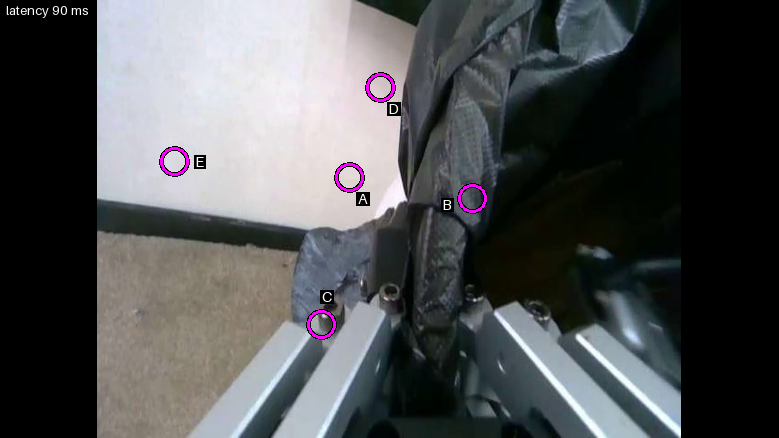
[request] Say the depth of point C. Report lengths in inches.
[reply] About 3.6 inches.
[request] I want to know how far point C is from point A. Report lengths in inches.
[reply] I get 19.0 inches.
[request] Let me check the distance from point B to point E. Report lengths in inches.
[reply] I'd say 21.8 inches.
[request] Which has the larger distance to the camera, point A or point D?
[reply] Point A is the more distant one.
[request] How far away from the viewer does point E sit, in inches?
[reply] The depth is 19.2 inches.
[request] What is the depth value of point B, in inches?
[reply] It's roughly 3.6 inches from the lens.
